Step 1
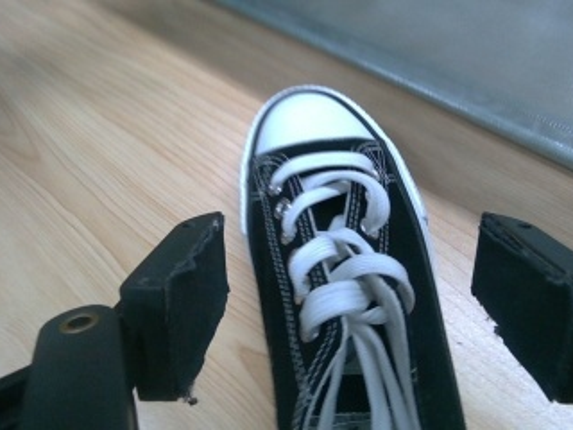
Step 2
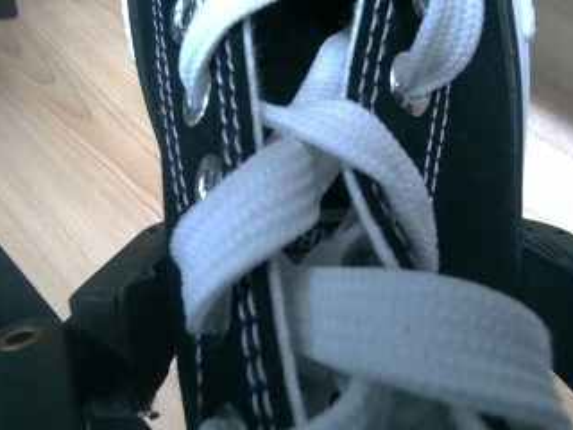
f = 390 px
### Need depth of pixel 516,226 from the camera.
The camera sees pixel 516,226 at a depth of 2.9 in.

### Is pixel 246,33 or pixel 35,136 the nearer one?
Between pixel 35,136 and pixel 246,33, the nearer to the camera turns out to be pixel 246,33.

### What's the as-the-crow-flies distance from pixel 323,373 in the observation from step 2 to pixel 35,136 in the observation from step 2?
As the crow flies, pixel 323,373 in the observation from step 2 to pixel 35,136 in the observation from step 2 is 10.6 in.

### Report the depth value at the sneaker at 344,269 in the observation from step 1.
The z-distance from the camera to the sneaker at 344,269 in the observation from step 1 is 5.6 in.

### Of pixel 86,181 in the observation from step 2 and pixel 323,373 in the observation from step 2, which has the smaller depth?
Out of pixel 86,181 in the observation from step 2 and pixel 323,373 in the observation from step 2, closest to the camera is pixel 323,373 in the observation from step 2.

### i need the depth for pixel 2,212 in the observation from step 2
The camera's distance to pixel 2,212 in the observation from step 2 comes out to 10.2 in.

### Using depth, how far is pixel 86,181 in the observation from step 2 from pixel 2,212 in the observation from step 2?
From pixel 86,181 in the observation from step 2 to pixel 2,212 in the observation from step 2 it is 2.7 in.

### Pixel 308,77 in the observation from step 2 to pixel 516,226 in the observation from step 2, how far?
The 3D distance between pixel 308,77 in the observation from step 2 and pixel 516,226 in the observation from step 2 comes to 2.0 in.

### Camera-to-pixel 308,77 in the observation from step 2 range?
Relative to the camera, pixel 308,77 in the observation from step 2 sits at a depth of 2.7 in.

